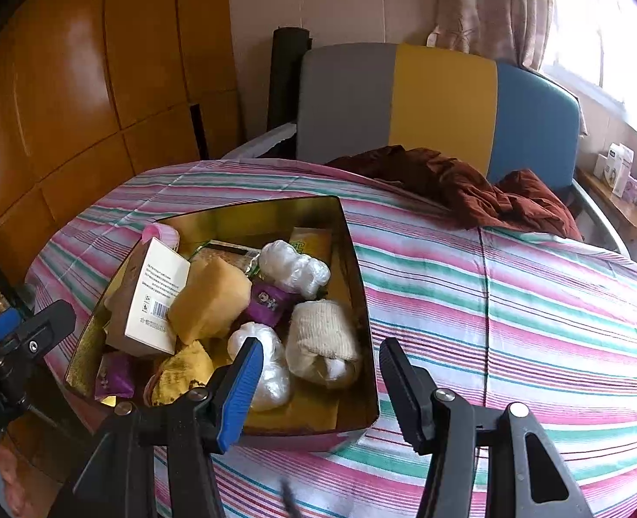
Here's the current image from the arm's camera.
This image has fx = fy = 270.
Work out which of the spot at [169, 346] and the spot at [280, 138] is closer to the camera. spot at [169, 346]
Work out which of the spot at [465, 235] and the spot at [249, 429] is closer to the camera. spot at [249, 429]
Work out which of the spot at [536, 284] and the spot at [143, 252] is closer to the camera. spot at [143, 252]
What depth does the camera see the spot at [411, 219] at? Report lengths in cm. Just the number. 38.4
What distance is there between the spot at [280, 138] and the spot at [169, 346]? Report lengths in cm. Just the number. 89.6
